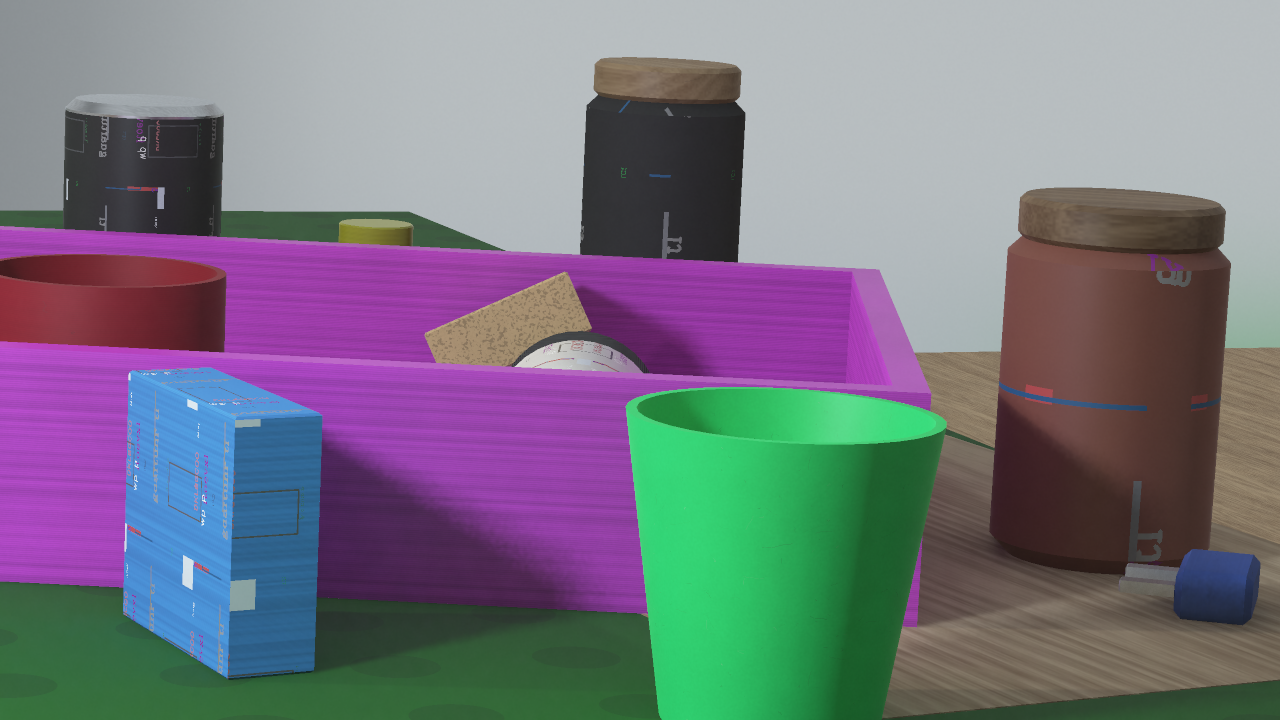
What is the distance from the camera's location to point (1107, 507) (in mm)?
1140

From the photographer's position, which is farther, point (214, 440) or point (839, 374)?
point (839, 374)

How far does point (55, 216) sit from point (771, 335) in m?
0.780

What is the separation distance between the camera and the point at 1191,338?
1.138 meters

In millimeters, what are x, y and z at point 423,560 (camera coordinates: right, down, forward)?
(-68, 63, 1058)

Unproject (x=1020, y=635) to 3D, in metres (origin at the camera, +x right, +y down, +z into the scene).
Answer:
(0.120, 0.087, 1.054)

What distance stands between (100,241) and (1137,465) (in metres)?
0.439

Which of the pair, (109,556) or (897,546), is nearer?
(897,546)

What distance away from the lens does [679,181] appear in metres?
1.419

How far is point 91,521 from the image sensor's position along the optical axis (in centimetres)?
105.8

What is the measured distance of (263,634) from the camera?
0.958 metres

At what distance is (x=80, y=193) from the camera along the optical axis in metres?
1.393

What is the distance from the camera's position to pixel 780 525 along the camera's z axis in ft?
2.923

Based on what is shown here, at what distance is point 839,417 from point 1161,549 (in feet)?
0.732

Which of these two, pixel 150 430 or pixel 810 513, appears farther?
pixel 150 430

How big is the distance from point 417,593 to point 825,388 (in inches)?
5.68

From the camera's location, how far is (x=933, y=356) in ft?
20.620
